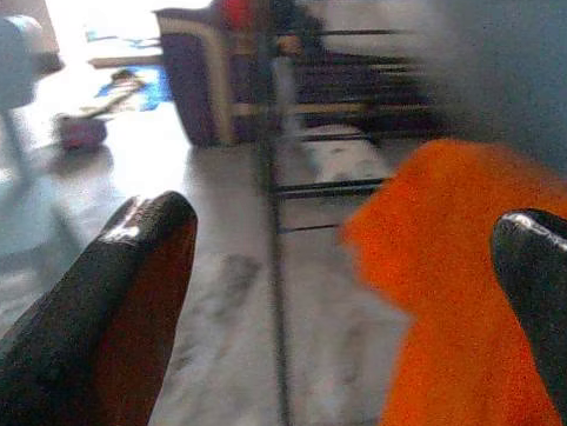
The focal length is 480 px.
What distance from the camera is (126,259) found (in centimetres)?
7.3

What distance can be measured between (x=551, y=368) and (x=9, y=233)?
0.975 meters

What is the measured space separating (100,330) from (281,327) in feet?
2.167

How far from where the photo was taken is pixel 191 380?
3.023 feet

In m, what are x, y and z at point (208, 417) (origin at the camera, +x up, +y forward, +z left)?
(-0.357, 0.865, 0.130)

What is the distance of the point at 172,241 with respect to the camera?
87 millimetres

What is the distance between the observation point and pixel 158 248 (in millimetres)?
80

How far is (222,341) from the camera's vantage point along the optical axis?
98.4 cm

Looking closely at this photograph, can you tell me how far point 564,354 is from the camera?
7.5 cm

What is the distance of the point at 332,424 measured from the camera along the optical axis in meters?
0.840

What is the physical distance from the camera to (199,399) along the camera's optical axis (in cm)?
89.1

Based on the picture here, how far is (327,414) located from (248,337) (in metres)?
0.225

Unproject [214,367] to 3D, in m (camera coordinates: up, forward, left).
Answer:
(-0.294, 0.938, 0.130)

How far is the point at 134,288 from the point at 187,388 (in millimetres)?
908

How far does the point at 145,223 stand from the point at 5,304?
1.063 meters

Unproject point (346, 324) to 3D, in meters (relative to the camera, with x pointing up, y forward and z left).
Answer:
(-0.230, 0.998, -0.131)

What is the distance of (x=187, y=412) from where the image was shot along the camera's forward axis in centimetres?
87.4

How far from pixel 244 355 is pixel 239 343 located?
1.31 inches
